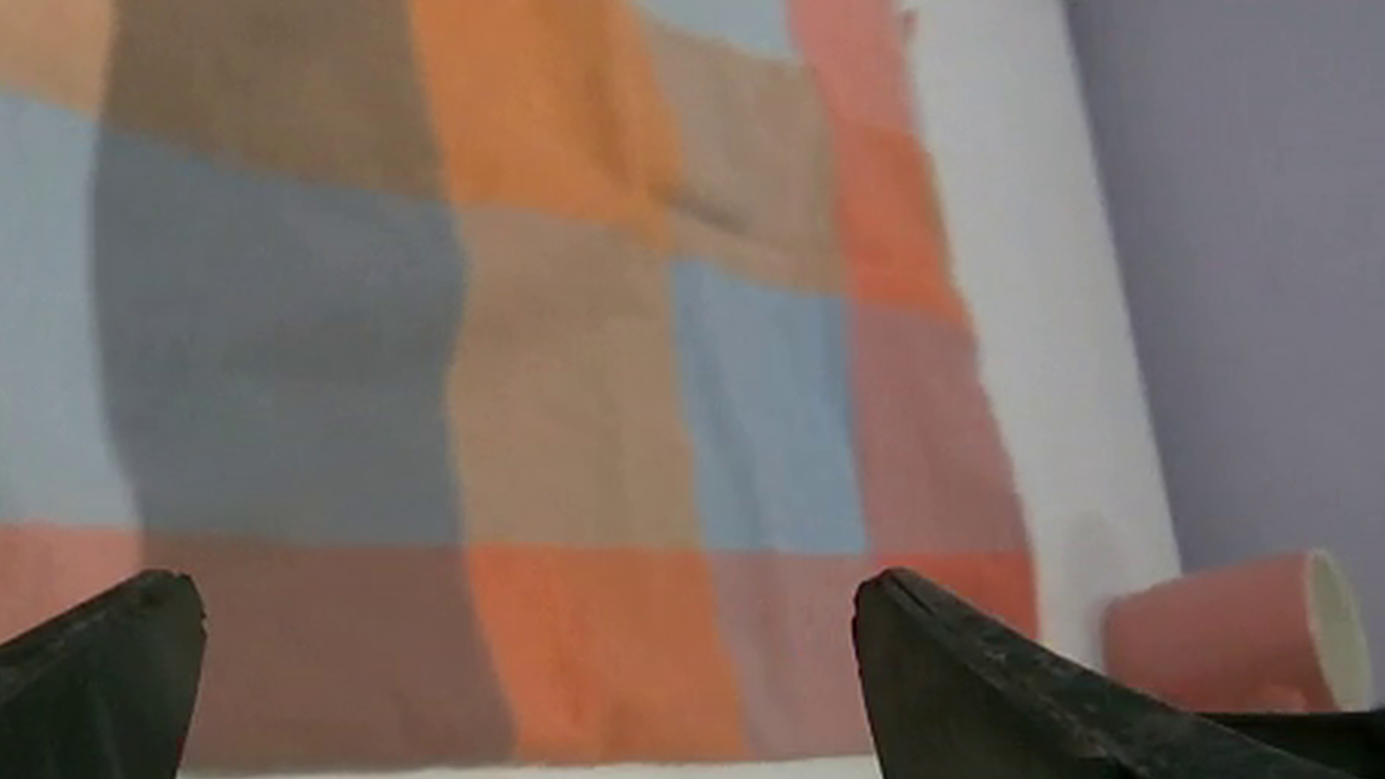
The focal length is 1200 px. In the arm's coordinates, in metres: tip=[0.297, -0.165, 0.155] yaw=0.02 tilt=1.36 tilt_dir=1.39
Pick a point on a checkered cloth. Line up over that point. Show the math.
Checkered cloth: at (372, 202)
Where the gripper would land: (86, 732)
Gap right in the image ≈ 0.051 m
Gap up in the image ≈ 0.147 m
Image right, in the arm's axes = (cos(yaw), sin(yaw)) = (cos(0.02), sin(0.02)) = (1.000, 0.020)
Image up, in the arm's axes = (-sin(yaw), cos(yaw)) = (-0.020, 1.000)
Move = gap right · image right + gap up · image up = 0.051 · (1.000, 0.020) + 0.147 · (-0.020, 1.000) = (0.048, 0.148) m
Goal = tip + move = (0.297, -0.165) + (0.048, 0.148) = (0.345, -0.017) m
Length of the move = √(0.048² + 0.148²) = 0.156 m
Lined up to begin with (within 0.02 m)? 0.156 ≥ 0.02, so no
